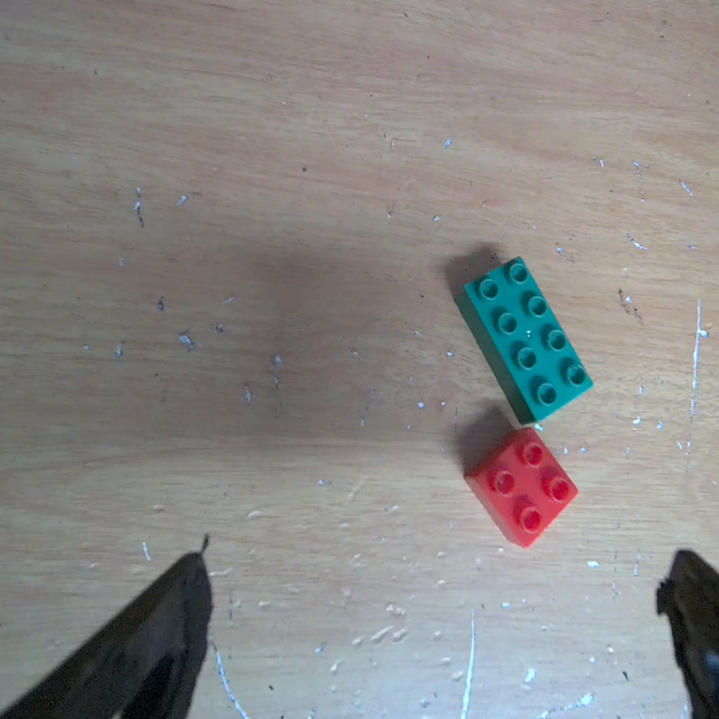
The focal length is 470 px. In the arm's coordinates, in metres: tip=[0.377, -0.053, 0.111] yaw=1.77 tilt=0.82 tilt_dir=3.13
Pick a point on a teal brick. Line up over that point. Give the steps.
Teal brick: at (527, 339)
Where the gripper would land: (370, 524)
Error right in the image ≈ 0.064 m
Error up in the image ≈ 0.071 m
Image right, in the arm's axes = (cos(yaw), sin(yaw)) = (cos(1.77), sin(1.77)) = (-0.198, 0.980)
Image up, in the arm's axes = (-sin(yaw), cos(yaw)) = (-0.980, -0.198)
Move = error right · image right + error up · image up = 0.064 · (-0.198, 0.980) + 0.071 · (-0.980, -0.198) = (-0.082, 0.049) m
Goal = tip + move = (0.377, -0.053) + (-0.082, 0.049) = (0.295, -0.004) m
Distance to move = √((-0.082)² + 0.049²) = 0.096 m
Already lined up (within 0.02 m)? 0.096 ≥ 0.02, so no
